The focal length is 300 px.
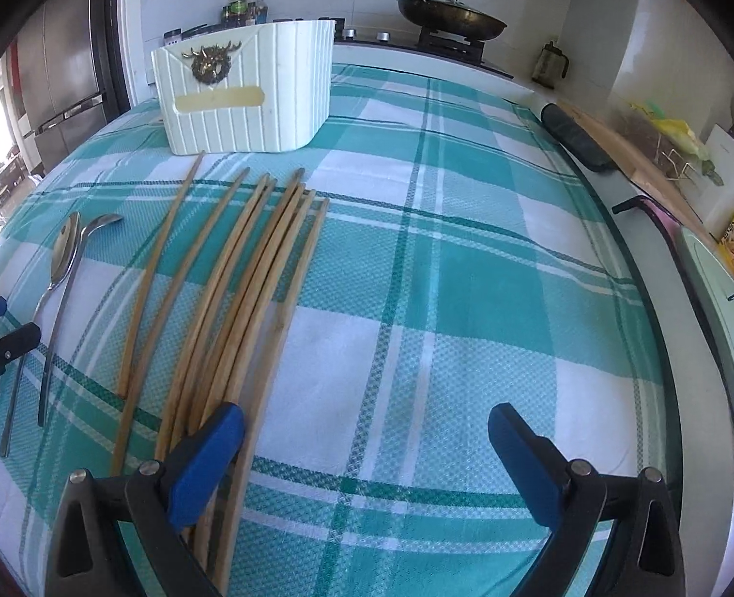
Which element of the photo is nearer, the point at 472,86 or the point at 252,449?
the point at 252,449

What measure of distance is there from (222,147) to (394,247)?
0.196 m

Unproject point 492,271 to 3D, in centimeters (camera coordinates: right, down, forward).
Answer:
(7.9, -1.8, 17.5)

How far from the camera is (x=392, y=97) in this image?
1.227ft

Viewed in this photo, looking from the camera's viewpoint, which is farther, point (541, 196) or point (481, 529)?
point (541, 196)

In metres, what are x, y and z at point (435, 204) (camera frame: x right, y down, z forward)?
(0.050, -0.070, 0.209)

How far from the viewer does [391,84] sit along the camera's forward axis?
432 mm

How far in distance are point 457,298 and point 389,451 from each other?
0.089 meters

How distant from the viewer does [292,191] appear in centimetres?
19.9

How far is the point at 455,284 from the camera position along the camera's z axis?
0.542 ft

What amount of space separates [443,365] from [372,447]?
52 millimetres

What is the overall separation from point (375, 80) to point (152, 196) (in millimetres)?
445

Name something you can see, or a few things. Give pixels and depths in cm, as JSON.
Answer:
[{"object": "chopsticks", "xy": [254, 290], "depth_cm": 14.6}]

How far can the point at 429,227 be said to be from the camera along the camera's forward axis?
0.192m

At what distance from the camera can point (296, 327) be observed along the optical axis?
0.457 ft

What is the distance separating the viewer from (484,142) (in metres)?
0.308

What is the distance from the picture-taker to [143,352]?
0.117 metres

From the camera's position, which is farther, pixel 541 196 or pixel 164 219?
pixel 541 196
